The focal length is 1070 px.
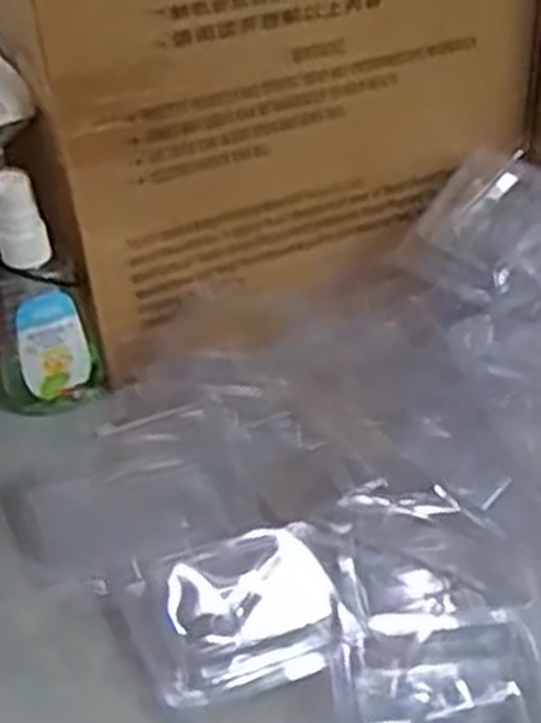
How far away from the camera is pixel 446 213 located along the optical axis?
619 mm

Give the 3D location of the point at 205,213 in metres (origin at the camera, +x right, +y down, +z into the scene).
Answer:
(-0.033, -0.078, 0.582)

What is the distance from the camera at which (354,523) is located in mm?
492

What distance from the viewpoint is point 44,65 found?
1.705 feet

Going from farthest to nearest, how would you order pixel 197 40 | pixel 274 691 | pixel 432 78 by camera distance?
pixel 432 78
pixel 197 40
pixel 274 691

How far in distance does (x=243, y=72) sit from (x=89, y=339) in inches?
6.41

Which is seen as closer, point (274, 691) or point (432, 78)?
point (274, 691)

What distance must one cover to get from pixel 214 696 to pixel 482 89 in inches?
14.63

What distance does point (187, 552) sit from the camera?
1.653 ft

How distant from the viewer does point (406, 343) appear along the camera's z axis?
22.12 inches

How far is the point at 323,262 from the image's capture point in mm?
637

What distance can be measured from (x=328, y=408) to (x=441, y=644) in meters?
0.158

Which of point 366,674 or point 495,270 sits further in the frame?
point 495,270

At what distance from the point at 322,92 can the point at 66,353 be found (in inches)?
7.55

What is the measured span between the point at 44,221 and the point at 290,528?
0.648ft

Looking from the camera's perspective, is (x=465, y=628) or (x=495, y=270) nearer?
(x=465, y=628)

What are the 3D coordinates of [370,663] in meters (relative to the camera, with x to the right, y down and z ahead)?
(0.043, 0.129, 0.449)

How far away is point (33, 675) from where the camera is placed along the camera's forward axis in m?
0.469

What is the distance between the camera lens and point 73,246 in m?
0.563

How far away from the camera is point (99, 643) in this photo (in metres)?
0.478

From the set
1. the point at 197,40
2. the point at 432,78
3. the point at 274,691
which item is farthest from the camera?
the point at 432,78

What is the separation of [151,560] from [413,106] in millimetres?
289

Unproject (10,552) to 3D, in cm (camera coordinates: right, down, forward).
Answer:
(-12.4, 9.3, 52.9)
